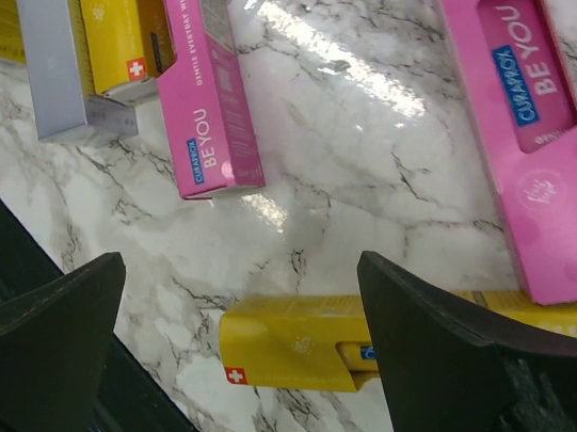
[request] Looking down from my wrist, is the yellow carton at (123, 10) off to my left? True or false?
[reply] true
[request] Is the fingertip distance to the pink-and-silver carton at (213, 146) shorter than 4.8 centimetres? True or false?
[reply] false
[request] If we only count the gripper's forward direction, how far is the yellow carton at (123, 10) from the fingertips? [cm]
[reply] 13.8 centimetres
